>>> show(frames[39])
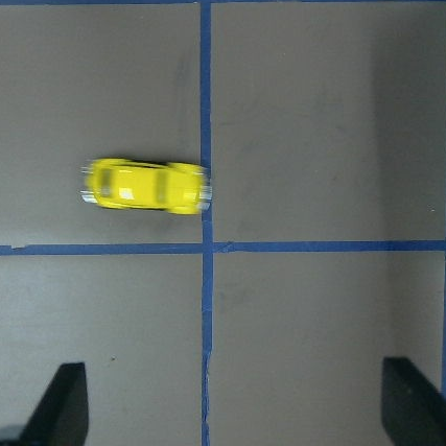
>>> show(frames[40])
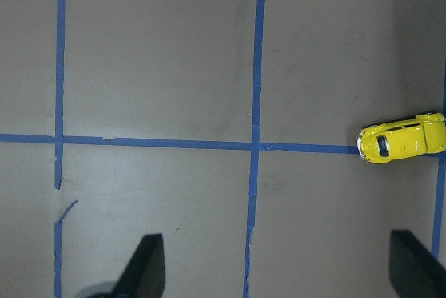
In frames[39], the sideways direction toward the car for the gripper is left.
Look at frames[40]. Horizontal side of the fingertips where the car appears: right
